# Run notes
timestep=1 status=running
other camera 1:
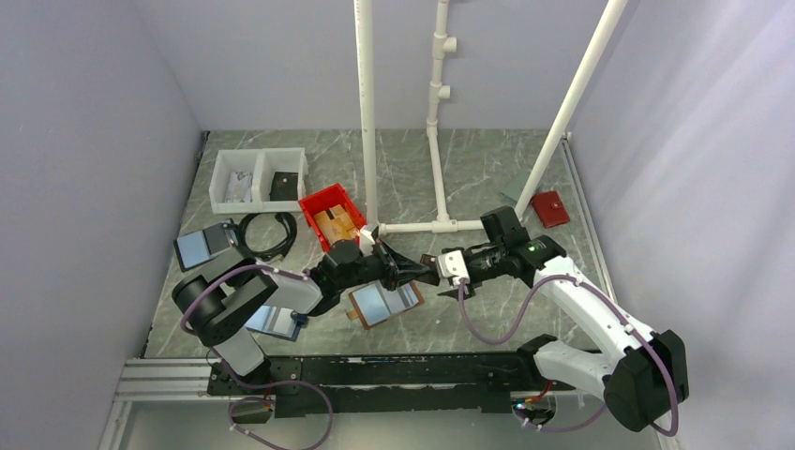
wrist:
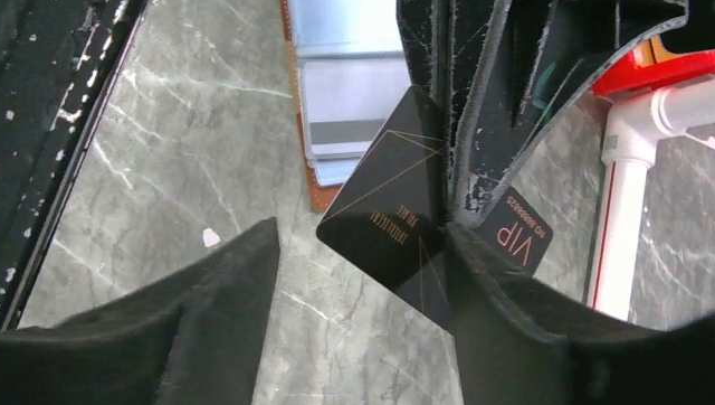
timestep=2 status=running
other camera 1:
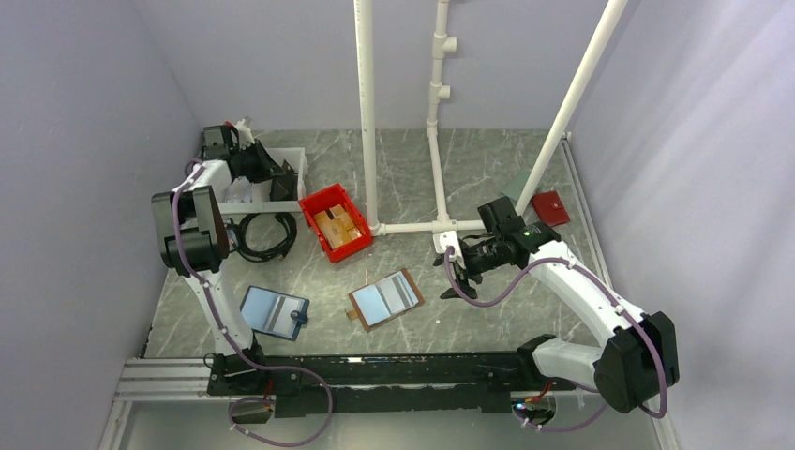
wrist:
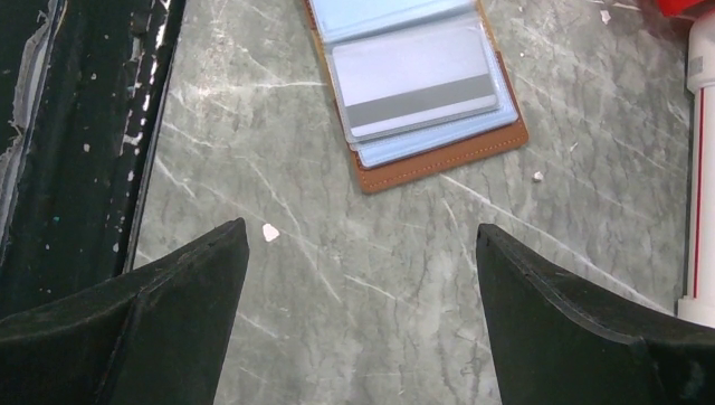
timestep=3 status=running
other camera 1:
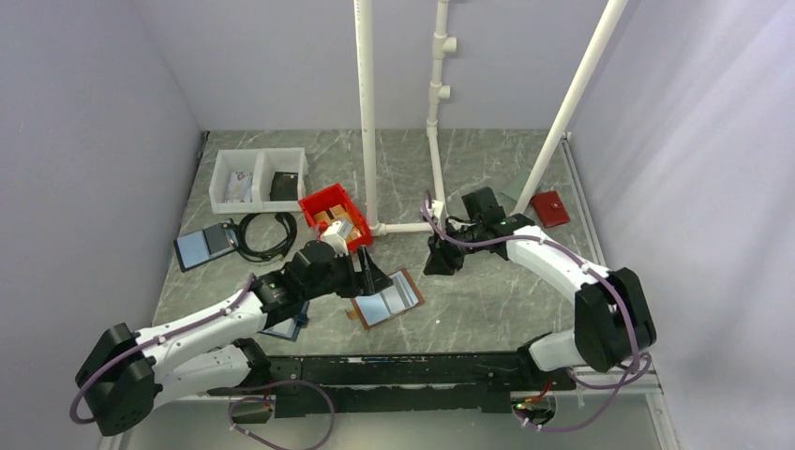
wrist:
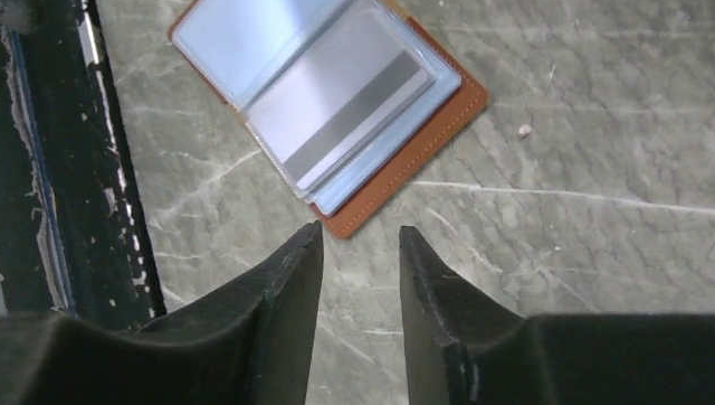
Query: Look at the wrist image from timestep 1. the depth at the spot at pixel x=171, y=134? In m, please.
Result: 0.266
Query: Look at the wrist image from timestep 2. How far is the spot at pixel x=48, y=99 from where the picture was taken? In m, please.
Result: 0.279
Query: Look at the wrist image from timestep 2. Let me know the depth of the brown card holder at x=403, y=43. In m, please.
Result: 0.276
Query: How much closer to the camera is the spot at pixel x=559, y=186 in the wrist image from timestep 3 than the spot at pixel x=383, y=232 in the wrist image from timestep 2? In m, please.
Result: 0.064
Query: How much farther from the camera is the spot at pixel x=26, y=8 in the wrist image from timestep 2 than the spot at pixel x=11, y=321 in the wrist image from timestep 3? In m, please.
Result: 0.242
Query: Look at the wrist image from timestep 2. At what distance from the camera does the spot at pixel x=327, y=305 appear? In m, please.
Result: 0.280
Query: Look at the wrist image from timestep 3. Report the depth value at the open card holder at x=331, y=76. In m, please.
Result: 0.243
